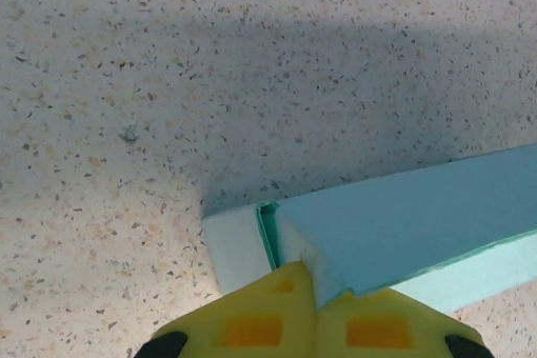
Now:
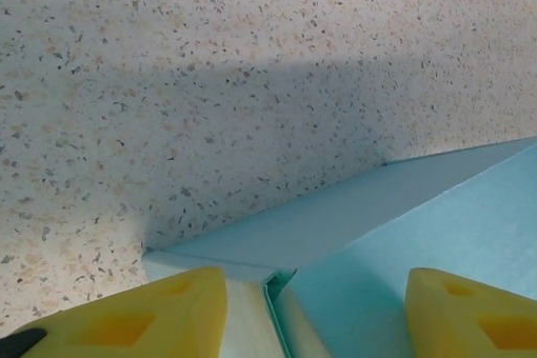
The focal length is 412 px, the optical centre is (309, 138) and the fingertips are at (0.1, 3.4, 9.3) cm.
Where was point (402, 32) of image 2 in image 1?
[499, 40]
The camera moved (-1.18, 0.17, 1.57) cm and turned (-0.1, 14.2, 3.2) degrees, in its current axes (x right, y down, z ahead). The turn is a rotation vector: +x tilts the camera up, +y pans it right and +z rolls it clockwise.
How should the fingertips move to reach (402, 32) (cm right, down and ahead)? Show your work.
Match in image 1: (499, 40)
Lens distortion: small
With the camera's turn undone = (499, 40) rotated by (0.1, -14.2, -3.2) degrees = (381, 40)
Shift in x = 381 - 402 = -21 px
Pixels from centre = 381 - 309 = 72 px
Depth = (focal length * move right - pixels from centre * move ahead) / shift = (412 * (-1.18) - 72 * 1.57) / (-21) = (-486.16 - 113.04) / (-21) = -599.2 / (-21) = 28.5 cm
Right of the camera = (x - centre x) * depth / focal length = (402 - 309) * 28.5 / 412 = 6.4 cm
Down from the camera = (y - centre y) * depth / focal length = (32 - 138) * 28.5 / 412 = -7.3 cm
From the fingertips = (right, down, depth) - fingertips = (6.4, -7.3, 28.5) - (0.1, 3.4, 9.3) = (6.3, -10.7, 19.2) cm
Between the fingers? no
